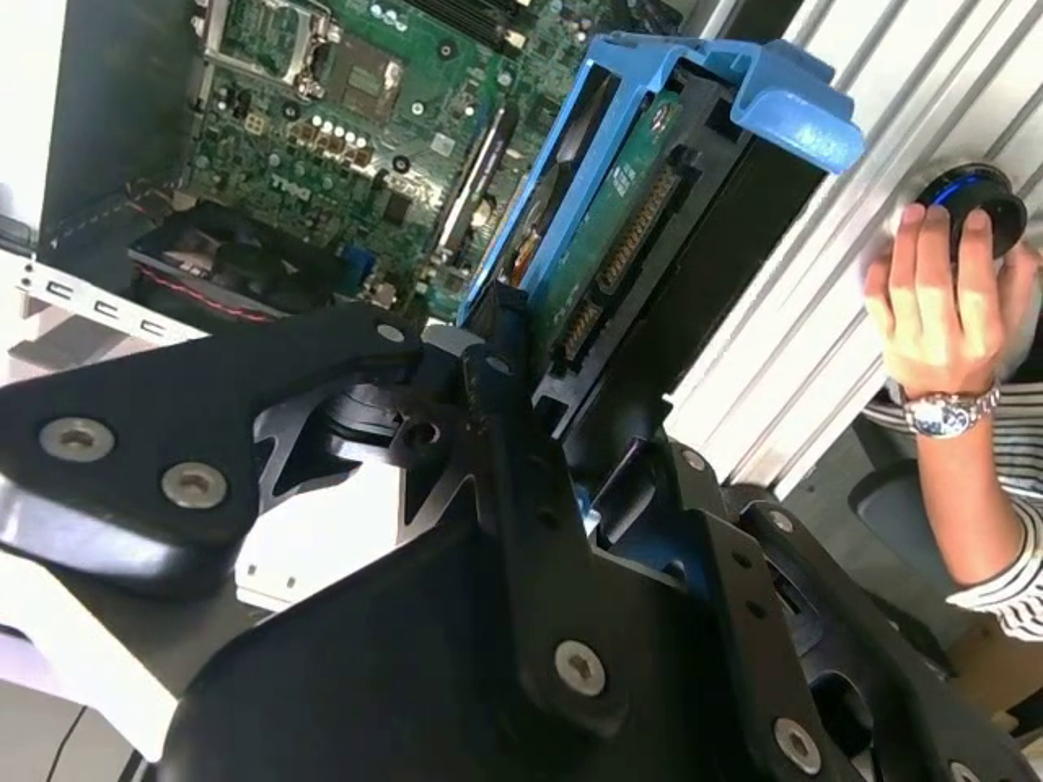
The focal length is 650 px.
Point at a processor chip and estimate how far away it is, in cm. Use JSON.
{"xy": [364, 82], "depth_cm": 39.6}
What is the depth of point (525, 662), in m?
0.061
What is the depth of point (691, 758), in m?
0.066
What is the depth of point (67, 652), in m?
0.063
